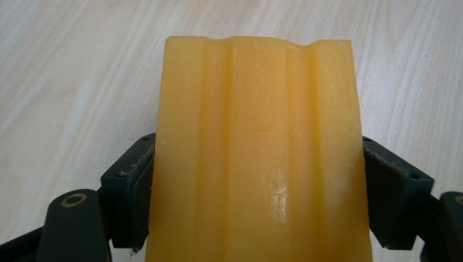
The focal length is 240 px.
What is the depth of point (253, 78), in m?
0.080
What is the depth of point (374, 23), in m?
0.150
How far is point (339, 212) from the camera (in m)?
0.072
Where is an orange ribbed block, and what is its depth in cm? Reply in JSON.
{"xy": [259, 199], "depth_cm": 7.2}
